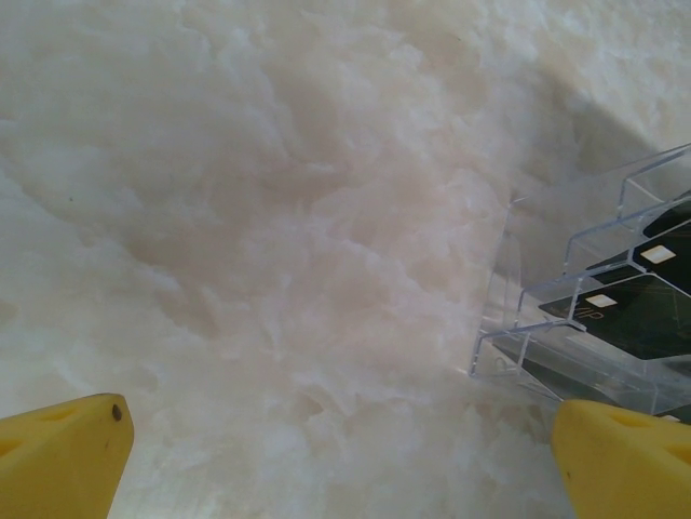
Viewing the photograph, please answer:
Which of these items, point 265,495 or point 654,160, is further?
point 654,160

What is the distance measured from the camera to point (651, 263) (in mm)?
180

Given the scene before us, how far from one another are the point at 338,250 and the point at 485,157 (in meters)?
0.108

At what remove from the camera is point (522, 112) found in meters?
0.258

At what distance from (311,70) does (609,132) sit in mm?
218

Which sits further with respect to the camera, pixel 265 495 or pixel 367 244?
pixel 367 244

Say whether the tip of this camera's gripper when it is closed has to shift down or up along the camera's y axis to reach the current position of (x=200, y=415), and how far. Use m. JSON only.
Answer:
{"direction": "down", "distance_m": 0.026}

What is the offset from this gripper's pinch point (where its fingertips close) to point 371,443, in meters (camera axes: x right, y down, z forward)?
(0.015, 0.048, 0.100)

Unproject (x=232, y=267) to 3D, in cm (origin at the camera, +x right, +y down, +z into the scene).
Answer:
(-4.4, 0.2, 17.8)

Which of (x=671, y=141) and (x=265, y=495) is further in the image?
(x=671, y=141)

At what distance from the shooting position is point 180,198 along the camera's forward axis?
0.567ft

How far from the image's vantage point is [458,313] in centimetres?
22.1

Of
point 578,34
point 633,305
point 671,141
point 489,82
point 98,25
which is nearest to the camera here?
point 98,25

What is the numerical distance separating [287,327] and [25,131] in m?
0.124

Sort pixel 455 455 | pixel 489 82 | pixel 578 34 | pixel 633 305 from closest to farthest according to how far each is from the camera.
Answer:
1. pixel 633 305
2. pixel 455 455
3. pixel 489 82
4. pixel 578 34

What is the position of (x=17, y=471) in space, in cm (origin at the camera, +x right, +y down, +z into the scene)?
(-4.8, 3.1, 6.3)

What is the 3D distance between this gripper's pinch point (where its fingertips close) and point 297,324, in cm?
9.4

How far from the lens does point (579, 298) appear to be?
19.6 centimetres

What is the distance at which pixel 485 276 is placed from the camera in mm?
231

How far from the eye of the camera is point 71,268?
154 millimetres

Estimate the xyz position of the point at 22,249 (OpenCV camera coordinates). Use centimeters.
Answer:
(-11.2, -0.5, 14.9)

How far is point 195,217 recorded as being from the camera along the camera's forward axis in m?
0.174

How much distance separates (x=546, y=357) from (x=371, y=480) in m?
0.123

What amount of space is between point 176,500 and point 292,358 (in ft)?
0.223

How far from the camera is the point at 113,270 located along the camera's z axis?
0.160 m

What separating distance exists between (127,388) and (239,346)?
4.3cm

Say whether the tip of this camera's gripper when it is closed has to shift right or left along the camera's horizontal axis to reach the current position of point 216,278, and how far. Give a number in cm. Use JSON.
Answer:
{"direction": "left", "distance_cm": 5.1}
